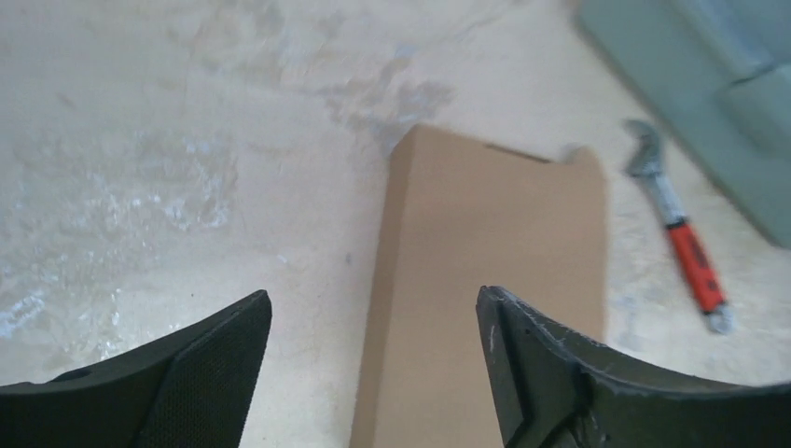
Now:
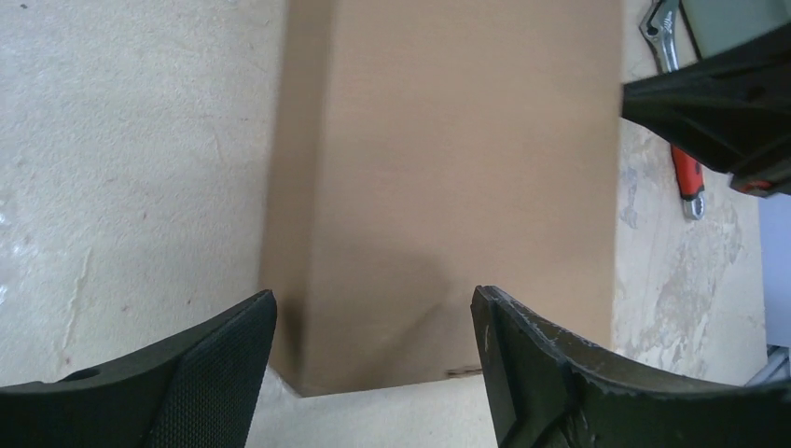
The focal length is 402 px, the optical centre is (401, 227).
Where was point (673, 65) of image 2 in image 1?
[666, 198]
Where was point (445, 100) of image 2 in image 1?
[397, 322]
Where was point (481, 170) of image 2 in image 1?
[426, 361]
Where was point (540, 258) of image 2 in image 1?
[479, 414]
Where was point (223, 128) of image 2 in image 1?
[282, 336]
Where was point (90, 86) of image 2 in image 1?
hidden
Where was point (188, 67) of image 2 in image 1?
hidden
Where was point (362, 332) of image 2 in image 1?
out of view
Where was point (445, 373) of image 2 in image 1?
out of view
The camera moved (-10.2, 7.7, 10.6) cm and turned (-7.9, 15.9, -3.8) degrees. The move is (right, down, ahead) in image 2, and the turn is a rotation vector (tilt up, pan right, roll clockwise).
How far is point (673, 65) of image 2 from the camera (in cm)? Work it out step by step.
Match in image 1: (666, 198)
Lens distortion: small
Without the rotation = (666, 198) rotated by (7.9, -15.9, 3.8) degrees = (533, 161)
Disparity in x = 533 - 673 = -140 px
Pixels from centre = 533 - 401 = 132 px
Depth = (focal length * move right - pixels from centre * move ahead) / disparity = (402 * (-10.2) - 132 * 10.6) / (-140) = (-4100.4 - 1399.2) / (-140) = -5499.6 / (-140) = 39.3 cm
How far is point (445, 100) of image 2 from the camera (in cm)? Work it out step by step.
Match in image 1: (397, 322)
Lens distortion: small
Without the rotation = (397, 322) rotated by (7.9, -15.9, 3.8) degrees = (279, 263)
Disparity in x = 279 - 445 = -166 px
Pixels from centre = 279 - 401 = -122 px
Depth = (focal length * move right - pixels from centre * move ahead) / disparity = (402 * (-10.2) - (-122) * 10.6) / (-166) = (-4100.4 - (-1293.2)) / (-166) = -2807.2 / (-166) = 16.9 cm
